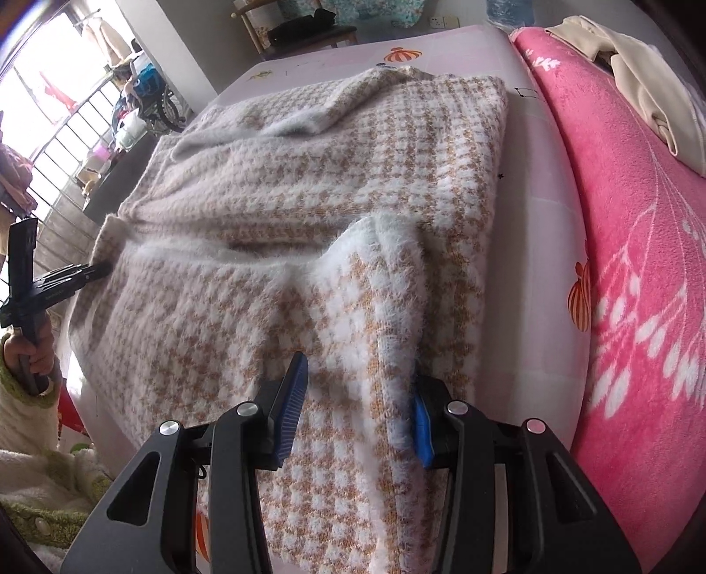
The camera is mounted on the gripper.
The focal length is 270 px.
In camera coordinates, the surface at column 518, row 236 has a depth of 11.4 cm.
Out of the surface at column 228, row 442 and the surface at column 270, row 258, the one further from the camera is the surface at column 270, row 258.
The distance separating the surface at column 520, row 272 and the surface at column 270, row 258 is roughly 12.8 cm.
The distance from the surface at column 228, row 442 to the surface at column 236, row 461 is 0.8 cm.
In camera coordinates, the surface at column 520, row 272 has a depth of 10.8 cm.
